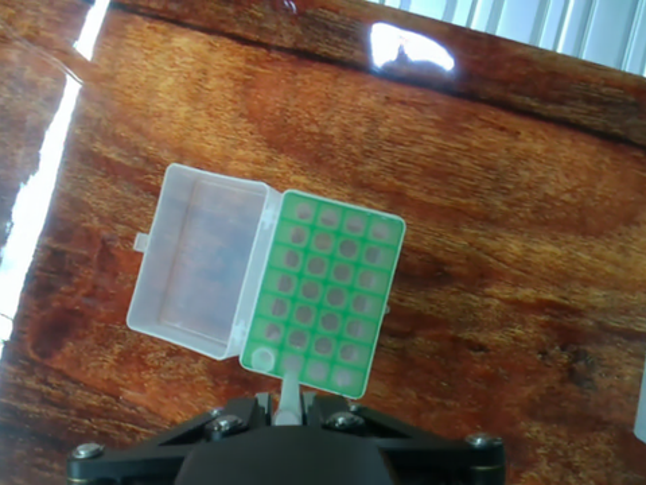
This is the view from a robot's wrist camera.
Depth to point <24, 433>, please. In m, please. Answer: 0.53 m
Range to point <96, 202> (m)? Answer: 0.54 m
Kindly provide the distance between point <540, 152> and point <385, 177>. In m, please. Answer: 0.14 m
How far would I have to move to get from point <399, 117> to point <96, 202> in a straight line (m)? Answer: 0.28 m
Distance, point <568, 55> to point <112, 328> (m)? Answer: 0.47 m
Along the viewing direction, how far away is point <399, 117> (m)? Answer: 0.55 m
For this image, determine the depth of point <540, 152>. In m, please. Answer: 0.55 m
